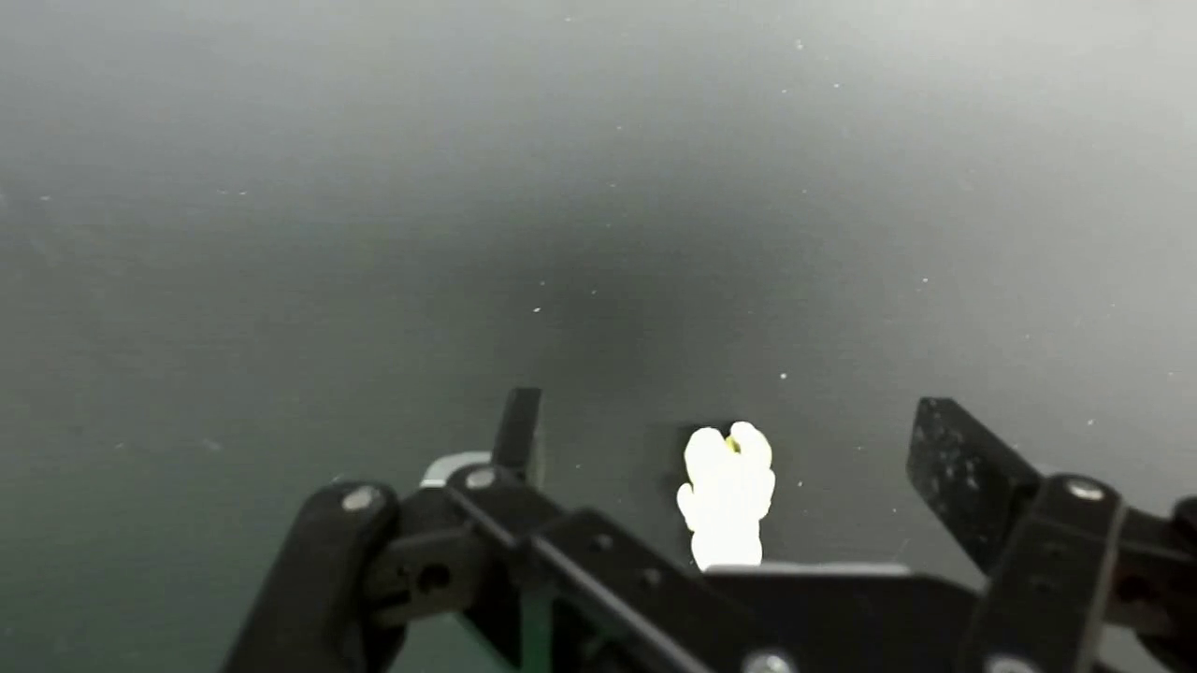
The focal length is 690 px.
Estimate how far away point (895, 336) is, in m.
0.319
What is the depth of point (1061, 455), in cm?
33.5
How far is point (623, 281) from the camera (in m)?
0.321
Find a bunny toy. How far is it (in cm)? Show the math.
Position in the image: (728, 500)
Opposite edges: (676, 500), (774, 490)
Size in pixels = sqrt((774 - 676)^2 + (500 - 490)^2) = 99 px
Actual size ≈ 5.0 cm
Depth = focal length * actual size / size in pixels = 690 * 5.0 / 99 = 34.8 cm
